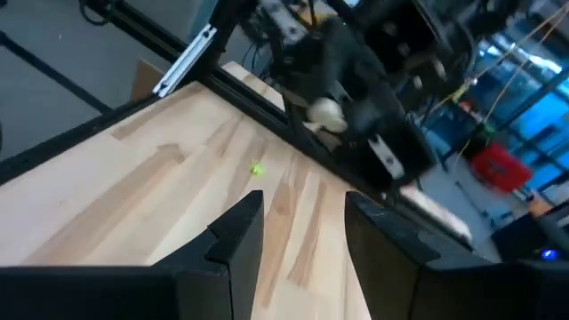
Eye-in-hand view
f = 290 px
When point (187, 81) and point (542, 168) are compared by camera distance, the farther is point (542, 168).
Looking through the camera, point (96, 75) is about 164 cm away.
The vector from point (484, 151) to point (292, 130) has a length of 483 cm.
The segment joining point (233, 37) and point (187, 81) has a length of 12 cm.
